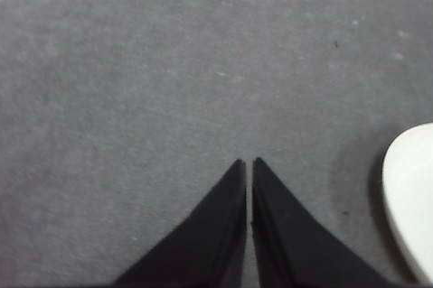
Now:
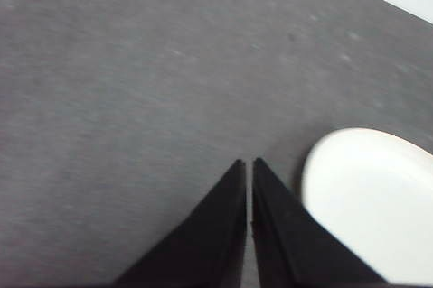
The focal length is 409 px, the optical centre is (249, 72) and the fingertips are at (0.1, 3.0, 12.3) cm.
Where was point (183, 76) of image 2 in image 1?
[232, 95]
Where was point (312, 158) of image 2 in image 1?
[386, 161]
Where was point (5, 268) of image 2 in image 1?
out of view
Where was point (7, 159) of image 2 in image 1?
[68, 196]
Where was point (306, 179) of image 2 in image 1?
[384, 184]
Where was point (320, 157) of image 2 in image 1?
[395, 158]
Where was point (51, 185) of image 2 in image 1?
[116, 218]
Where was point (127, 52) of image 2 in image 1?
[172, 80]
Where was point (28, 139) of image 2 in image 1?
[86, 174]
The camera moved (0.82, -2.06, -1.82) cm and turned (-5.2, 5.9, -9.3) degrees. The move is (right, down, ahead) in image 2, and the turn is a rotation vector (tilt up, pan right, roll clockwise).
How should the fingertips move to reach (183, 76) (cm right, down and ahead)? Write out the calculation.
In image 1: (232, 95)
Lens distortion: small
Corrected for the turn = (232, 95) rotated by (5.2, -5.9, 9.3) degrees = (189, 52)
Disparity in y = 52 - 76 = -24 px
Pixels from centre = 52 - 72 = -20 px
Depth = (focal length * move down - pixels from centre * move ahead) / disparity = (409 * (-2.06) - (-20) * (-1.82)) / (-24) = (-842.54 - 36.4) / (-24) = -878.94 / (-24) = 36.6 cm
Right of the camera = (x - centre x) * depth / focal length = (183 - 249) * 36.6 / 409 = -5.9 cm
Down from the camera = (y - centre y) * depth / focal length = (76 - 72) * 36.6 / 409 = 0.4 cm
Offset = (right, down, depth) - fingertips = (-5.9, 0.4, 36.6) - (0.1, 3.0, 12.3) = (-6.0, -2.6, 24.3) cm
If I closed now, would that point be between the fingertips? no
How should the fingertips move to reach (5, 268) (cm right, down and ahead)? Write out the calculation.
In image 1: out of view, so can't triangulate
Estimated depth ~ 20.3 cm
Right of the camera = (x - centre x) * depth / focal length = (5 - 249) * 20.3 / 409 = -12.1 cm
Down from the camera = (y - centre y) * depth / focal length = (268 - 72) * 20.3 / 409 = 9.7 cm
Offset = (right, down, depth) - fingertips = (-12.1, 9.7, 20.3) - (0.1, 3.0, 12.3) = (-12.2, 6.7, 8.0) cm
If I closed now, would that point be between the fingertips? no
